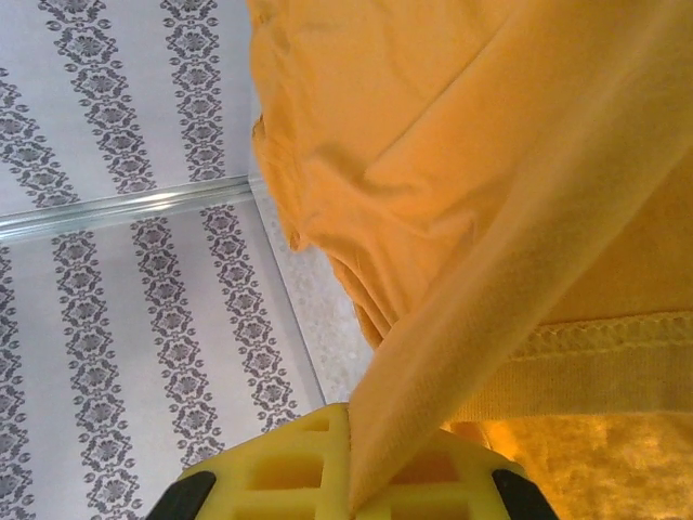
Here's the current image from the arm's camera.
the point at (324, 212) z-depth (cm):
41.6
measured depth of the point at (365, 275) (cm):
36.3
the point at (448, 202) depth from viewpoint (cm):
23.6
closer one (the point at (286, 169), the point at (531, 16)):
point at (531, 16)
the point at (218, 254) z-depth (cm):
84.2
